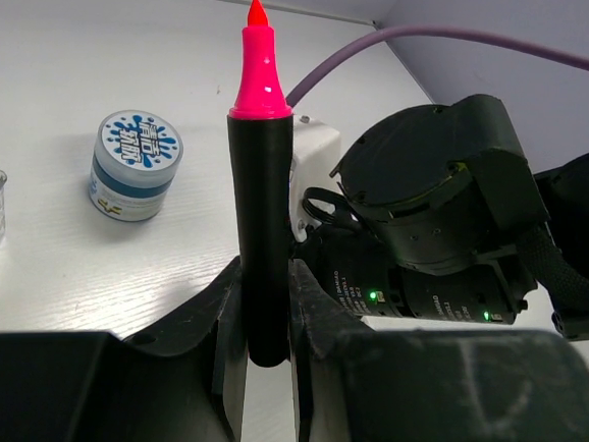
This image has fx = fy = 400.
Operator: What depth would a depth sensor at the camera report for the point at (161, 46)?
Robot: 48.3 cm
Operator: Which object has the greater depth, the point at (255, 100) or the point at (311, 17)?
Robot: The point at (311, 17)
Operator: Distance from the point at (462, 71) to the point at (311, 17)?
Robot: 31.0 cm
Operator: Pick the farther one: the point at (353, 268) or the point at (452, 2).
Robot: The point at (452, 2)
